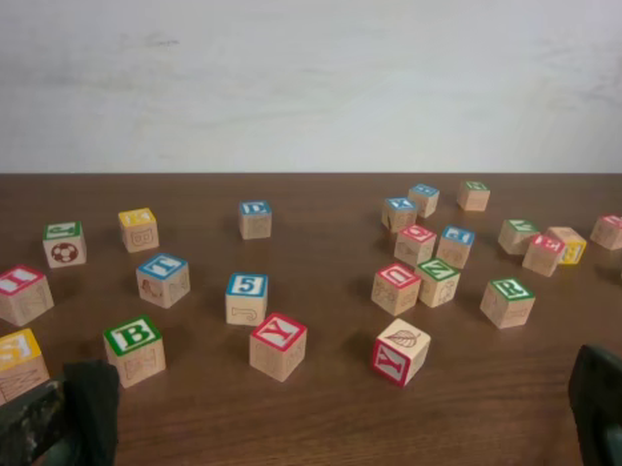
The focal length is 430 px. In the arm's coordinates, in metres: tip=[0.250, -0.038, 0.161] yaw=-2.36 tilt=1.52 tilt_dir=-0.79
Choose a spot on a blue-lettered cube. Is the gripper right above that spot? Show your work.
Blue-lettered cube: pixel (163, 273)
Spot straight below the gripper: below the picture
Gap right in the picture ≈ -0.125 m
Gap up in the picture ≈ 0.223 m
Picture right, in the arm's axes = (cos(yaw), sin(yaw)) = (cos(-2.36), sin(-2.36)) = (-0.710, -0.704)
Picture up, in the arm's axes = (-sin(yaw), cos(yaw)) = (0.704, -0.710)
Move = gap right · picture right + gap up · picture up = -0.125 · (-0.710, -0.704) + 0.223 · (0.704, -0.710) = (0.246, -0.070) m
Goal = tip + move = (0.250, -0.038) + (0.246, -0.070) = (0.496, -0.108) m
Distance to move = √(0.246² + (-0.070)²) = 0.256 m
Lined up (within 0.02 m)? 0.256 ≥ 0.02, so no
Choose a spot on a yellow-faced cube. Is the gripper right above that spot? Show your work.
Yellow-faced cube: pixel (139, 227)
Spot straight below the gripper: below the picture
Gap right in the picture ≈ -0.175 m
Gap up in the picture ≈ 0.298 m
Picture right, in the arm's axes = (cos(yaw), sin(yaw)) = (cos(-2.36), sin(-2.36)) = (-0.710, -0.704)
Picture up, in the arm's axes = (-sin(yaw), cos(yaw)) = (0.704, -0.710)
Move = gap right · picture right + gap up · picture up = -0.175 · (-0.710, -0.704) + 0.298 · (0.704, -0.710) = (0.334, -0.088) m
Goal = tip + move = (0.250, -0.038) + (0.334, -0.088) = (0.584, -0.126) m
Distance to move = √(0.334² + (-0.088)²) = 0.345 m
Lined up (within 0.02 m)? 0.345 ≥ 0.02, so no
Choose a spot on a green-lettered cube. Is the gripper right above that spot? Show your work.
Green-lettered cube: pixel (133, 340)
Spot straight below the gripper: below the picture
Gap right in the picture ≈ -0.119 m
Gap up in the picture ≈ 0.148 m
Picture right, in the arm's axes = (cos(yaw), sin(yaw)) = (cos(-2.36), sin(-2.36)) = (-0.710, -0.704)
Picture up, in the arm's axes = (-sin(yaw), cos(yaw)) = (0.704, -0.710)
Move = gap right · picture right + gap up · picture up = -0.119 · (-0.710, -0.704) + 0.148 · (0.704, -0.710) = (0.189, -0.021) m
Goal = tip + move = (0.250, -0.038) + (0.189, -0.021) = (0.439, -0.059) m
Distance to move = √(0.189² + (-0.021)²) = 0.190 m
Lined up (within 0.02 m)? 0.190 ≥ 0.02, so no
